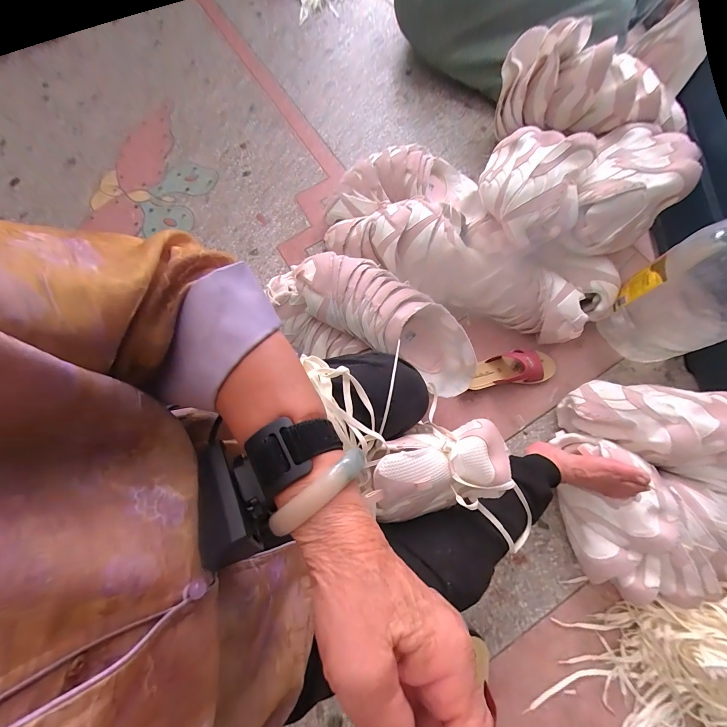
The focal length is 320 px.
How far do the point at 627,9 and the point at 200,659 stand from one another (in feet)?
5.141

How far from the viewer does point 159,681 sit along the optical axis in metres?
0.162

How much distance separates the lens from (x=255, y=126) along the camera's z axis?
3.374 feet

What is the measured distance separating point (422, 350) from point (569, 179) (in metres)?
0.457

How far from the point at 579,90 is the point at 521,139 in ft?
0.610

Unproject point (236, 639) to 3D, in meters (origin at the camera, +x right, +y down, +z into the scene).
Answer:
(-0.098, 0.212, 0.247)

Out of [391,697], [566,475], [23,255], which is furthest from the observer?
[566,475]

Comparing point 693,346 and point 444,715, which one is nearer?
point 444,715

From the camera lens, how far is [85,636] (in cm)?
15.3

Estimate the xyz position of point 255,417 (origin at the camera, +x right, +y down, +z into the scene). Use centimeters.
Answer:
(-6.2, 3.1, 18.5)

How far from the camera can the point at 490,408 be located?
774mm

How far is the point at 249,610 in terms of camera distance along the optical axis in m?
0.252

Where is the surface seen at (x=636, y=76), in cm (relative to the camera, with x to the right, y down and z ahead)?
(57.0, -59.9, 67.0)

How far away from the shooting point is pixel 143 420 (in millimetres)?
199

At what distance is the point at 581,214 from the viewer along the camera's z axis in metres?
0.672

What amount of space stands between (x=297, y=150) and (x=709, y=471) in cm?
132.1

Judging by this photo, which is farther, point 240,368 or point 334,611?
point 240,368

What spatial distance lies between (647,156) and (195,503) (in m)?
0.951

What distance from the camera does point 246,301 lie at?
209mm

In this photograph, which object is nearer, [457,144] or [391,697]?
[391,697]

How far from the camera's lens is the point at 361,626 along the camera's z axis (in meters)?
0.130

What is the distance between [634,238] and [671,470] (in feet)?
1.575

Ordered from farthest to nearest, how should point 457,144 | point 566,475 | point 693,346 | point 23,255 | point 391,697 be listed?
point 457,144 > point 693,346 > point 566,475 > point 23,255 > point 391,697
